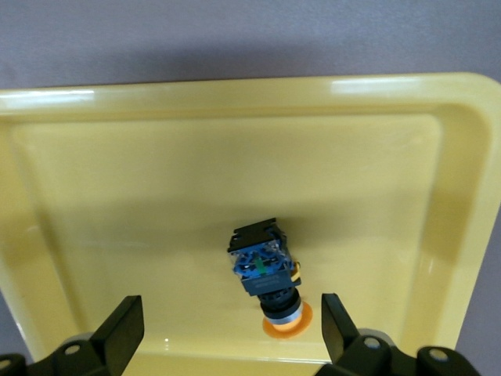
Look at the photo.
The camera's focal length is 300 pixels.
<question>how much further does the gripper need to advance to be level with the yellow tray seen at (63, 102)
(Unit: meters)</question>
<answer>Roughly 0.016 m.</answer>
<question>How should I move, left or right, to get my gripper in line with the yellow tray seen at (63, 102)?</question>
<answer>Left for the yellow tray seen at (63, 102).</answer>
